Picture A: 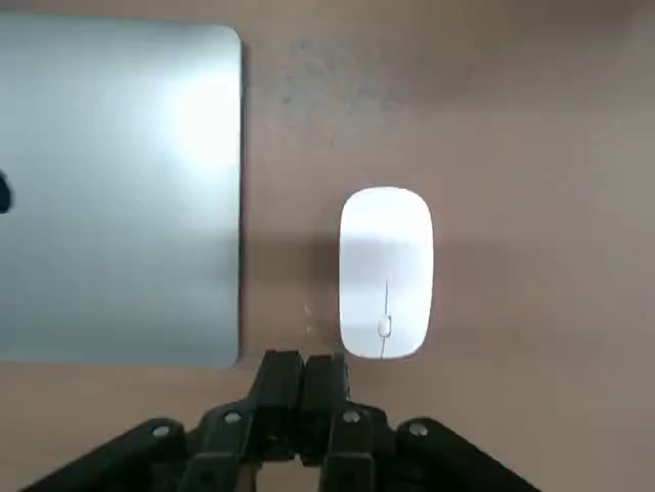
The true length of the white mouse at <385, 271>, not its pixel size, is 112 millimetres.
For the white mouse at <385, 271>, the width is 60 millimetres.
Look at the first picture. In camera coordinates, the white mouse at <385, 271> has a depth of 251 millimetres.
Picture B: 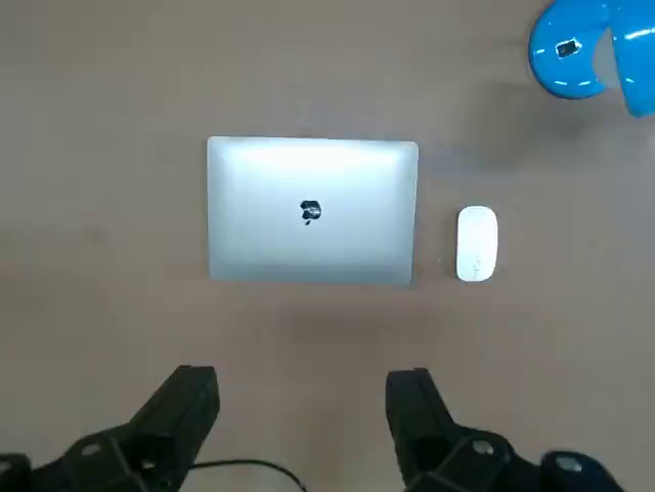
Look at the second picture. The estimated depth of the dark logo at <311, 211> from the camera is 580 millimetres.
